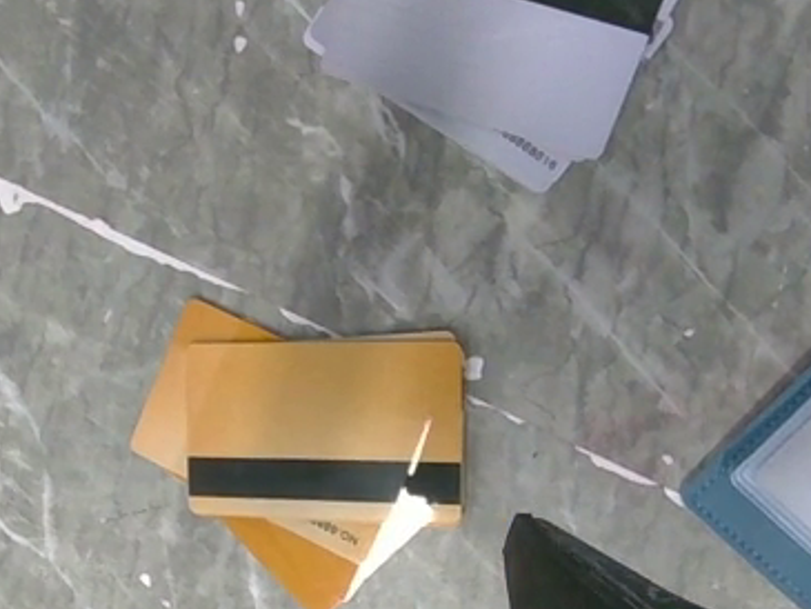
The card holder sits 0.271 metres from the camera.
The straight-line distance between the orange-gold cards @ column 318, row 427 and the silver cards @ column 496, row 16 is 0.129 metres.
Edge to edge, the orange-gold cards @ column 318, row 427 spans 0.107 metres.
